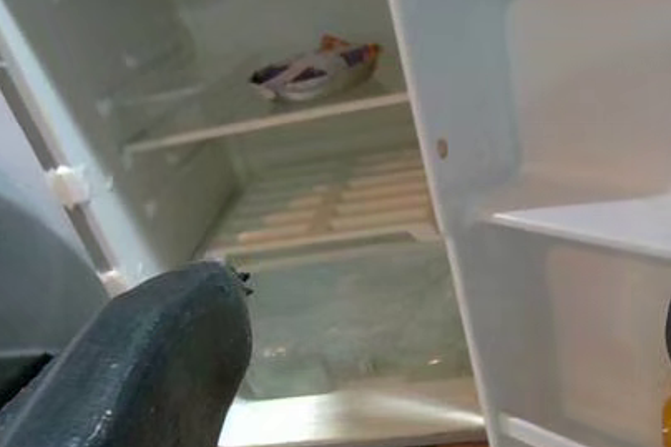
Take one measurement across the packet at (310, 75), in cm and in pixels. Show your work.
Real size ≈ 14.6 cm
Opposite edges: (267, 97), (374, 43)
Apparent size = √((374 - 267)² + (97 - 43)²) = 120 px
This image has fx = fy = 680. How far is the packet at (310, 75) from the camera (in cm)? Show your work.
Distance = focal length · real size / apparent size = 680 · 14.6 / 120 = 82.7 cm
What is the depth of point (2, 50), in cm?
64.4
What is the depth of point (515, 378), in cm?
63.8
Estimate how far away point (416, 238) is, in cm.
80.6
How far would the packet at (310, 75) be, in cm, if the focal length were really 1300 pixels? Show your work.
Distance = focal length · real size / apparent size = 1300 · 14.6 / 120 = 158.2 cm
